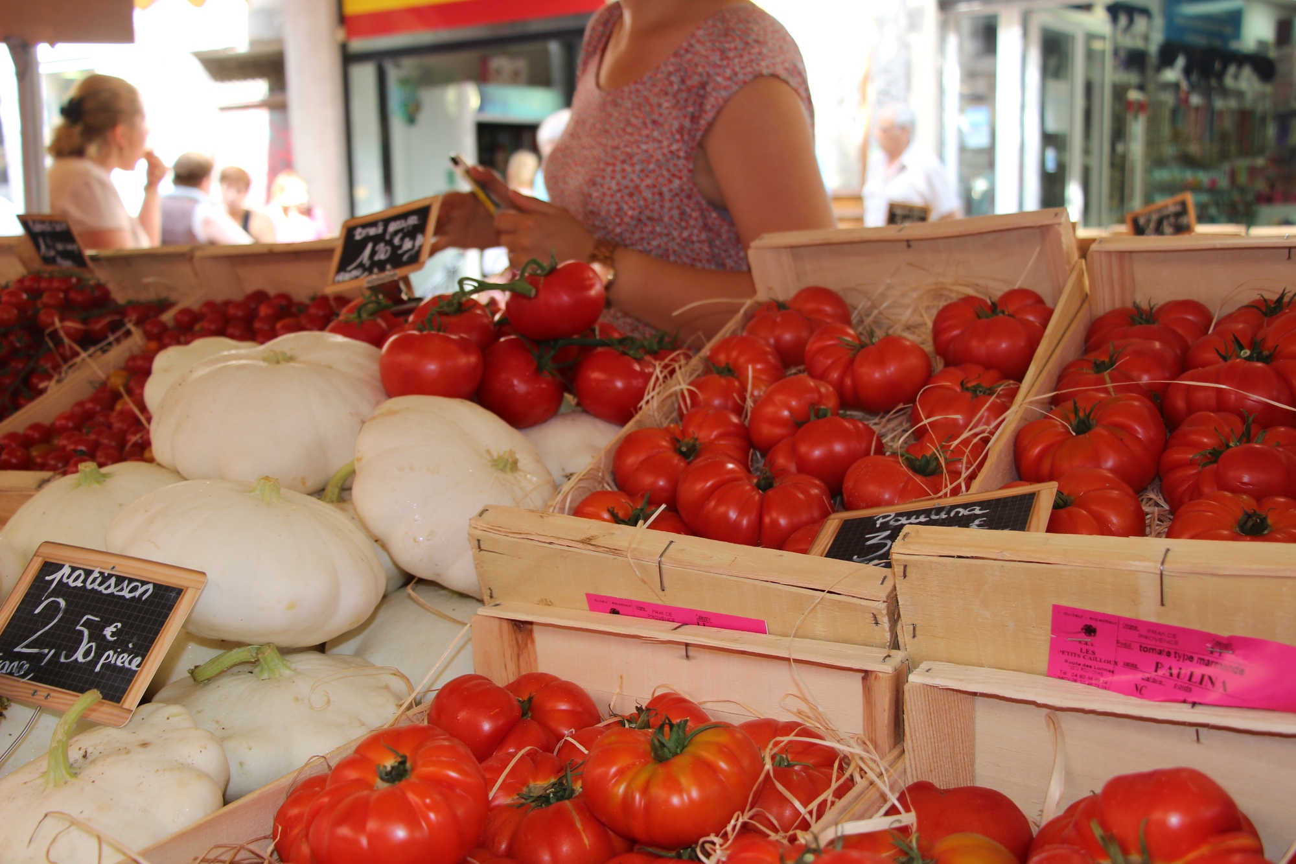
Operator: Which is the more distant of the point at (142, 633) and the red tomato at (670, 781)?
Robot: The point at (142, 633)
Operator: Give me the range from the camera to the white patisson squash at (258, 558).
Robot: Approx. 32.9 inches
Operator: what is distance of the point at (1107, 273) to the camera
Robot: Approx. 39.9 inches
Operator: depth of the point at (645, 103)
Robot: Approx. 47.9 inches
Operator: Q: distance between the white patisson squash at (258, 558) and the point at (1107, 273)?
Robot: Approx. 26.1 inches
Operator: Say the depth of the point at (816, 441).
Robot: Approx. 34.5 inches
